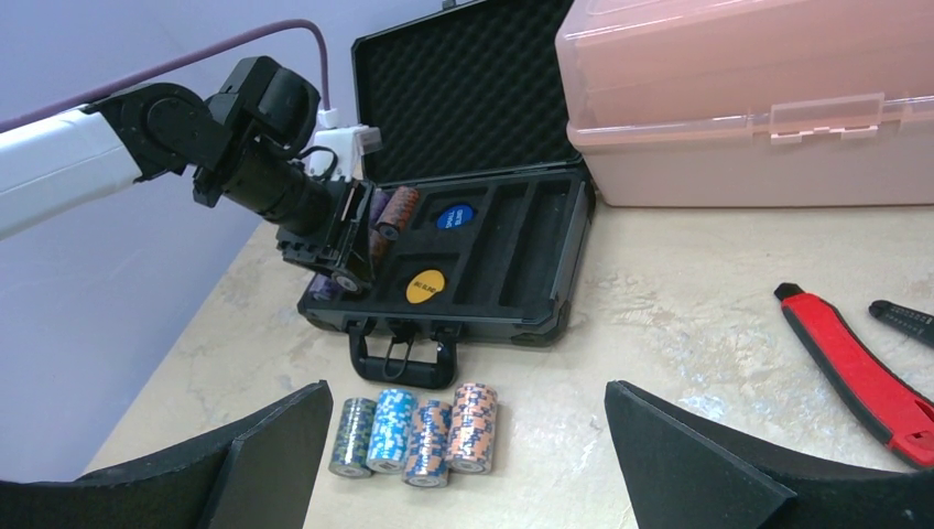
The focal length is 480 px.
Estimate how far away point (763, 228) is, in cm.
45.3
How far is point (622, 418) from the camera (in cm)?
12.9
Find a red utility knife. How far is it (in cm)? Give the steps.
Pixel: (893, 410)
Edge pixels: (839, 393), (875, 357)
Size in pixels = √((875 − 839)² + (393 − 357)²) = 51 px
Real size ≈ 3.5 cm
Distance from the camera = focal length × real size ÷ size in pixels = 480 × 3.5 ÷ 51 = 32.9 cm
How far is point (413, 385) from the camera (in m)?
0.492
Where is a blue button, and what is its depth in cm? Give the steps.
Pixel: (455, 217)
Edge pixels: (438, 224), (472, 209)
Size in pixels = √((472 − 438)² + (224 − 209)²) = 37 px
Real size ≈ 4.7 cm
Distance from the camera = focal length × real size ÷ size in pixels = 480 × 4.7 ÷ 37 = 61.0 cm
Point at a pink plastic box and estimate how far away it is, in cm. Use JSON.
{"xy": [750, 104], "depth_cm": 38.7}
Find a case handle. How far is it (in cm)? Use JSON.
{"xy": [403, 371], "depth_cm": 49.3}
